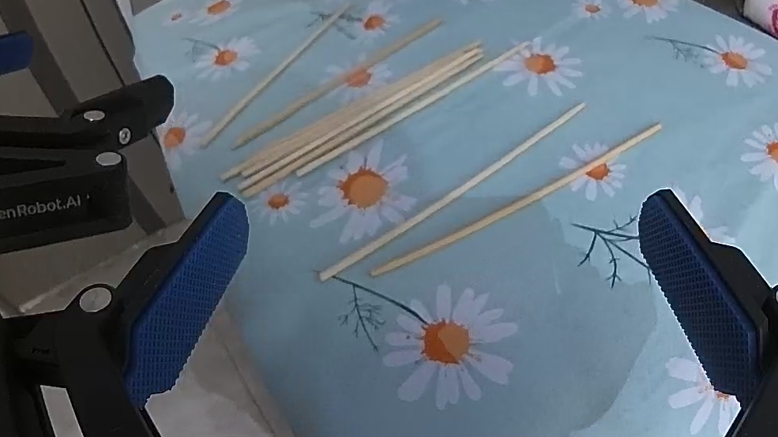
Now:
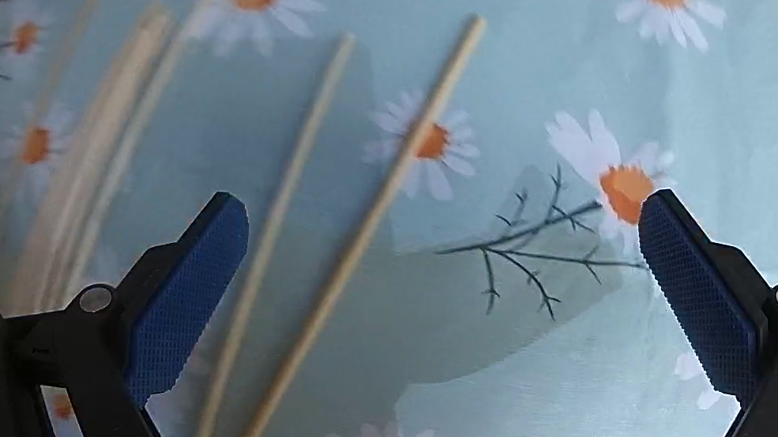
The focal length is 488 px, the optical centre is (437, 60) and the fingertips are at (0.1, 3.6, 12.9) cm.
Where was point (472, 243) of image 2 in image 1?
[592, 227]
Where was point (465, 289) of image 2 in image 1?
[574, 247]
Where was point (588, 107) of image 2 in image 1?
[695, 193]
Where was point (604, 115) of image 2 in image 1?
[702, 201]
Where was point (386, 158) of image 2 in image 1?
[569, 168]
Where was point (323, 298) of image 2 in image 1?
[491, 216]
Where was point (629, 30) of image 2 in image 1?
[744, 166]
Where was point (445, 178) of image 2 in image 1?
[596, 190]
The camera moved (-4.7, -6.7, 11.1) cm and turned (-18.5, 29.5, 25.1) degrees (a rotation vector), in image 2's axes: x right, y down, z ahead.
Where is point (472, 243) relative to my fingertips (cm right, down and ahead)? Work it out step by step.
Match in image 1: (592, 227)
Lens distortion: noticeable, but triangulation still works here
Without the rotation = (592, 227) rotated by (18.5, -29.5, -25.1) degrees = (357, 40)
Shift in y = 40 - 243 = -203 px
Pixels from centre = 40 - 60 = -20 px
Depth = (focal length * move down - pixels from centre * move ahead) / shift = (488 * (-6.7) - (-20) * 11.1) / (-203) = (-3269.6 - (-222)) / (-203) = -3047.6 / (-203) = 15.0 cm
Right of the camera ~ 1.1 cm
Down from the camera ~ 5.9 cm
Offset = (right, down, depth) - fingertips = (1.1, 5.9, 15.0) - (0.1, 3.6, 12.9) = (1.0, 2.3, 2.1) cm
Between the fingers? no
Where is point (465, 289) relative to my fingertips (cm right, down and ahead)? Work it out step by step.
Match in image 1: (574, 247)
Lens distortion: noticeable, but triangulation still works here
Without the rotation = (574, 247) rotated by (18.5, -29.5, -25.1) degrees = (350, 64)
Shift in y = 64 - 289 = -225 px
Pixels from centre = 64 - 60 = 4 px
Depth = (focal length * move down - pixels from centre * move ahead) / shift = (488 * (-6.7) - 4 * 11.1) / (-225) = (-3269.6 - 44.4) / (-225) = -3314 / (-225) = 14.7 cm
Right of the camera ~ 0.9 cm
Down from the camera ~ 7.5 cm
Offset = (right, down, depth) - fingertips = (0.9, 7.5, 14.7) - (0.1, 3.6, 12.9) = (0.8, 3.9, 1.8) cm
Between the fingers? no
